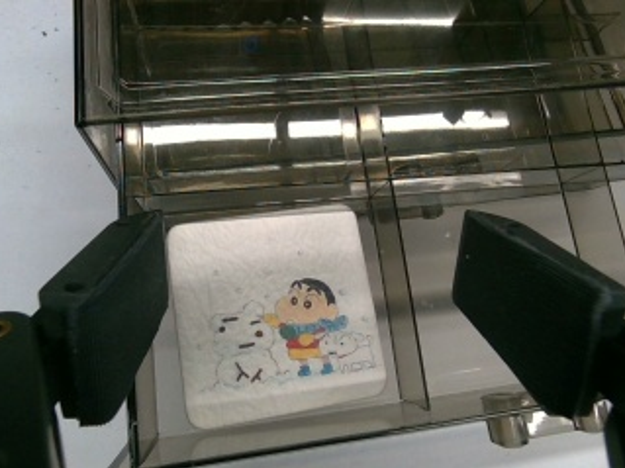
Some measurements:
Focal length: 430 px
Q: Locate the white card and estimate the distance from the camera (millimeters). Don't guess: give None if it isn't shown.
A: (x=275, y=320), 120 millimeters
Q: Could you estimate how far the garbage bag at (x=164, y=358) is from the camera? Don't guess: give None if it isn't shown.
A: None
